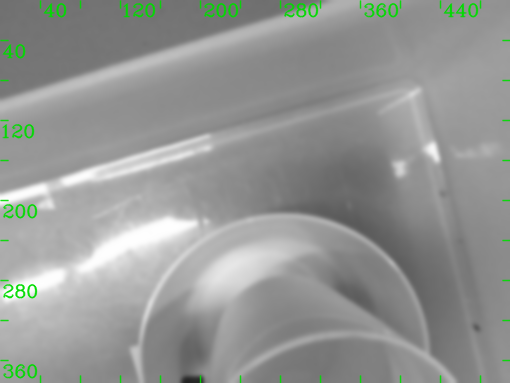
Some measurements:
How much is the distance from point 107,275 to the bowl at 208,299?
5.3 cm.
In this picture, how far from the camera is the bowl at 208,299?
23.5 cm.
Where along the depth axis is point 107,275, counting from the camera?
24.1 cm.
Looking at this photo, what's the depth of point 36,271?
24.0 cm.
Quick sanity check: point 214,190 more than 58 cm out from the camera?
No.
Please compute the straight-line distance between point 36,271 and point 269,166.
12.8 cm.
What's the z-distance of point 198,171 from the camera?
24.4 cm.
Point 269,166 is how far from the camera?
24.5 cm.
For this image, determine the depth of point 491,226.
22.4 cm.
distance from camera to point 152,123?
20.8 cm.
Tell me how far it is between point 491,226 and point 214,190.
13.0 cm.
